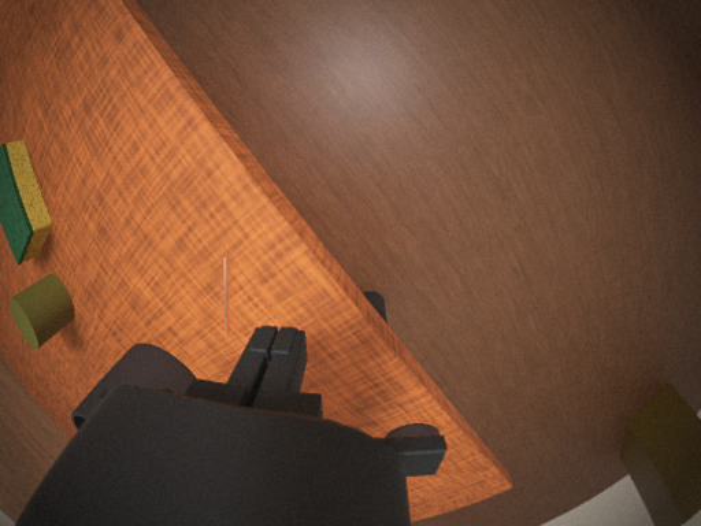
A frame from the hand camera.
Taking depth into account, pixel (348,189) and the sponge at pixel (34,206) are 26.3 inches apart.
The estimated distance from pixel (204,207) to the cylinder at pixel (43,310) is 8.1 inches.
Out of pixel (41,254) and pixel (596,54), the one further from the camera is pixel (596,54).
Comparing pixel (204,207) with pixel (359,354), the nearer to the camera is pixel (204,207).
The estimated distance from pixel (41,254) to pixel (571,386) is 65.9 inches.
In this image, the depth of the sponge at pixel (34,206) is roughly 5.5 inches.
